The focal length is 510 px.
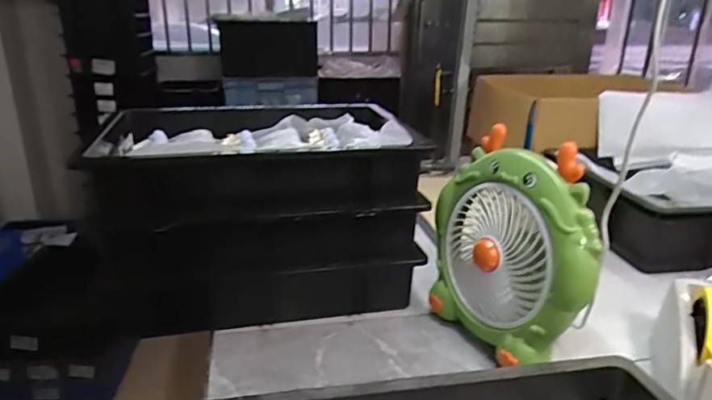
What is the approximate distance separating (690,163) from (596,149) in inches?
10.33

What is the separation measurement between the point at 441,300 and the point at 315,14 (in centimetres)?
200.4

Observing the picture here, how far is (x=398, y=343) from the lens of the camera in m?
0.693

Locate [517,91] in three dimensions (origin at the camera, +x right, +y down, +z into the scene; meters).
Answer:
(0.437, -0.293, 1.382)

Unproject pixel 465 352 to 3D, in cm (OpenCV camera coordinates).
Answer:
(14.7, 20.6, 69.0)

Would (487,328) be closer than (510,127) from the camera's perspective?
Yes

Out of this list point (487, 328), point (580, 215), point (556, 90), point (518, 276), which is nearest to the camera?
point (580, 215)

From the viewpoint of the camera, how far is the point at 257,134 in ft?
3.355

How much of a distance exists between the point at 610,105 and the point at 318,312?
77.9 cm

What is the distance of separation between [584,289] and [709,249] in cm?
47.0

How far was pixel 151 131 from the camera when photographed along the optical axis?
1.045m

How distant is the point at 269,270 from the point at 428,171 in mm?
804

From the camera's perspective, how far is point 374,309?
776mm

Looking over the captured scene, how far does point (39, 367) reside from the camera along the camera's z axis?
2007mm

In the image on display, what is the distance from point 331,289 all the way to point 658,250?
557mm

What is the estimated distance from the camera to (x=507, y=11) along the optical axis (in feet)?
7.060

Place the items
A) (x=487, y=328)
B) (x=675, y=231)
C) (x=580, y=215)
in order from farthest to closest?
(x=675, y=231) > (x=487, y=328) > (x=580, y=215)

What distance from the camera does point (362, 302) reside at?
30.23 inches

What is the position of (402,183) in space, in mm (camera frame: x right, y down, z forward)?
(71, -25, 779)

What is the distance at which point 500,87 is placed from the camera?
4.466ft

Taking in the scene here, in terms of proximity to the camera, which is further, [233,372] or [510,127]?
[510,127]

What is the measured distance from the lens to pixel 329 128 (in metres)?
0.945

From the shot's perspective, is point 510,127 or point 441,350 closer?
point 441,350
